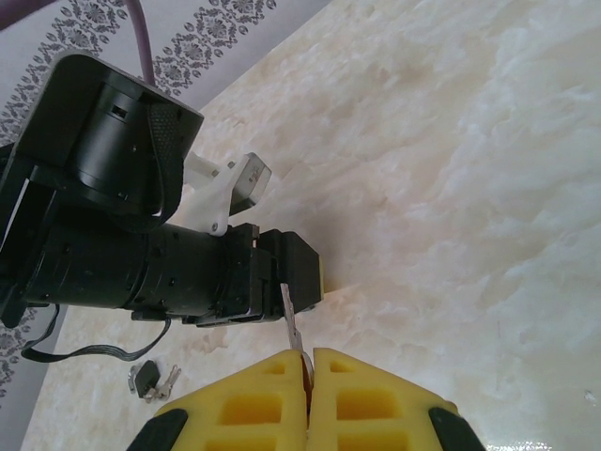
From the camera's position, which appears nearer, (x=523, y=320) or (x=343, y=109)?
(x=523, y=320)

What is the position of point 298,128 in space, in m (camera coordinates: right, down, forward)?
(-0.003, -0.118, 0.430)

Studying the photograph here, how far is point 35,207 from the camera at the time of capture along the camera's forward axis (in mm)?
159

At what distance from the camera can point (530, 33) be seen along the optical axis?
27.1 cm

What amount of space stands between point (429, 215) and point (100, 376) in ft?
1.683

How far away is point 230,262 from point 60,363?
60.8 cm

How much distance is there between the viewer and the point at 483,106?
275 millimetres

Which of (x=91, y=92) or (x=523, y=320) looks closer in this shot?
(x=91, y=92)

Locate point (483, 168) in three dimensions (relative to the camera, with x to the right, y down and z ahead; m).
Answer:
(0.127, -0.042, 0.255)

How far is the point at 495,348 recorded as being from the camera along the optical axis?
0.682ft

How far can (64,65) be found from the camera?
14.7cm

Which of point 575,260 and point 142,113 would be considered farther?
point 575,260

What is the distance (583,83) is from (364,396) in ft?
0.864

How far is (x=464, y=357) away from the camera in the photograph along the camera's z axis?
0.217 meters

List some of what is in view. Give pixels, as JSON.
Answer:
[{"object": "key", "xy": [289, 315]}]

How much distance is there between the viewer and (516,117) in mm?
253

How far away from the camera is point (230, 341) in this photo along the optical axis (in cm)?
36.4

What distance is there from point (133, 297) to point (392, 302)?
0.169 metres
